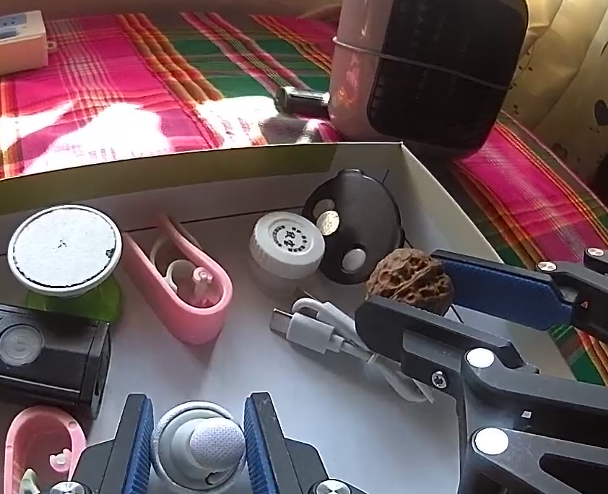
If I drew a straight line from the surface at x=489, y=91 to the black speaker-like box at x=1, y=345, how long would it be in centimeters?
27
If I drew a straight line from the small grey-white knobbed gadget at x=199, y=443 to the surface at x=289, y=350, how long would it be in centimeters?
6
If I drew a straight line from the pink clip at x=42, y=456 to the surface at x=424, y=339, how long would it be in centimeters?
11
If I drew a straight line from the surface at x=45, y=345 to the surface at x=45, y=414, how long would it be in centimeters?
2
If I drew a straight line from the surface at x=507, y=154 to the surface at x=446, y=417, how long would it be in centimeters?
27
